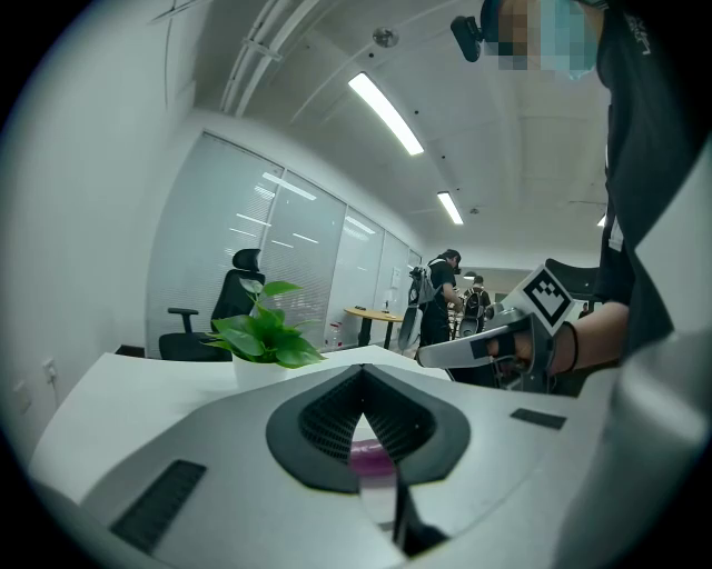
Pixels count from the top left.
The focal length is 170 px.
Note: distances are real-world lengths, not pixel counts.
The distance separating the spot at pixel (352,130) and the spot at pixel (378,238) is roughly 200 centimetres.
The scene depth at the spot at pixel (330,323) is 249 centimetres.
The direct distance between the spot at pixel (270,268) and the spot at pixel (427,327) works out to 178 centimetres.
By my estimate, the spot at pixel (378,238) is 325 centimetres from the camera.
The spot at pixel (330,323) and the spot at pixel (423,168) are 328 centimetres apart.
